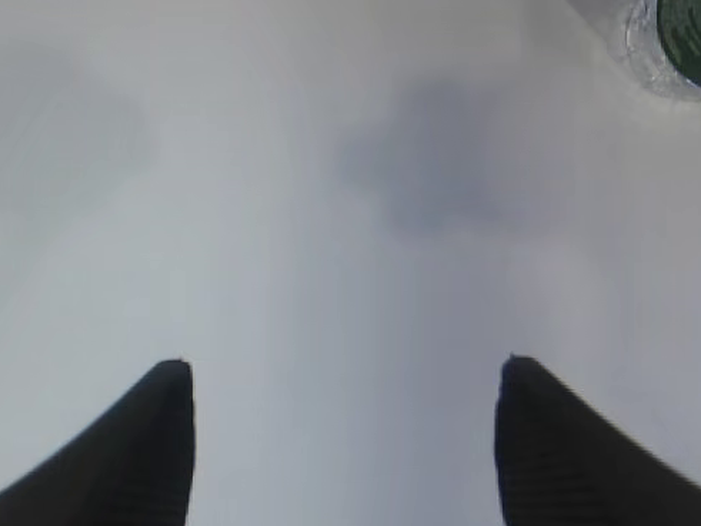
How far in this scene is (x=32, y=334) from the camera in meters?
0.264

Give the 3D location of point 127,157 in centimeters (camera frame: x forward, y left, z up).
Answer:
(26.6, 8.5, 4.1)

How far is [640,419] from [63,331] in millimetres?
232

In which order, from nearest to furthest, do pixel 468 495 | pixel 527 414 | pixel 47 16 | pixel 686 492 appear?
pixel 686 492
pixel 527 414
pixel 47 16
pixel 468 495

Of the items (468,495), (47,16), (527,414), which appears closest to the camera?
(527,414)

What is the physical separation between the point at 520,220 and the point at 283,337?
0.107m

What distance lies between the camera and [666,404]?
29.9 centimetres

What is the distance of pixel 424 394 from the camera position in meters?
0.285

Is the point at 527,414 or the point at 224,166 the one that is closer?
the point at 527,414

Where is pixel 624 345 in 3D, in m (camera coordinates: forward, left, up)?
(0.296, -0.112, -0.034)

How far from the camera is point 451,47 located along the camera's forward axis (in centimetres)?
28.2

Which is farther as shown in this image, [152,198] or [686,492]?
[152,198]

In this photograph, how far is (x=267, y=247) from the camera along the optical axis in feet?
0.900

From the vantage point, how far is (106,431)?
0.093m

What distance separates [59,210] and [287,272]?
0.294ft

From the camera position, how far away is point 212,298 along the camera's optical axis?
27.2cm

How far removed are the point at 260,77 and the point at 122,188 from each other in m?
0.069

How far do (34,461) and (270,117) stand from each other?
157 millimetres

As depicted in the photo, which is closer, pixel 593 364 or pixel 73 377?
pixel 73 377

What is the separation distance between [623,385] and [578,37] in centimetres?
14.4

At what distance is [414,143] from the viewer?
28.1 centimetres

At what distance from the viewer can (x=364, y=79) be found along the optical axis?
27.8 centimetres

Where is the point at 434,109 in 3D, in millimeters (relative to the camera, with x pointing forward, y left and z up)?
(282, -34, 62)
